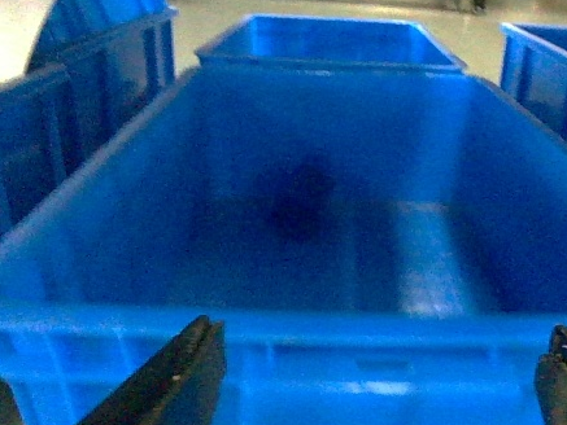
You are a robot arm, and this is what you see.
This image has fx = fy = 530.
**Question:** Estimate the real-world distance between point (75,125) and point (236,206). In m, please. Use a full sentence.
**Answer:** Measured in 3D, the distance from point (75,125) to point (236,206) is 0.205 m.

**Question:** Estimate the real-world distance between point (459,350) and point (448,82). In m, please. Use a full sentence.
**Answer:** Measured in 3D, the distance from point (459,350) to point (448,82) is 0.430 m.

**Question:** Estimate the real-world distance between point (392,371) and point (143,100). In m, please. Use a full sentence.
**Answer:** Measured in 3D, the distance from point (392,371) to point (143,100) is 0.772 m.

**Question:** Give me the difference in range between point (448,82) and point (459,350), the first being farther. In m, please. Use a full sentence.
**Answer:** With point (459,350) set to zero depth, point (448,82) sits at 0.367 m.

**Question:** Compute the depth of point (143,100) in camera coordinates. In m, please. Use a full sentence.
**Answer:** In camera coordinates, point (143,100) has a depth of 0.872 m.

**Question:** Let me know whether point (266,22) is farther from the camera than 2.1 m. (yes/no)
**Answer:** no

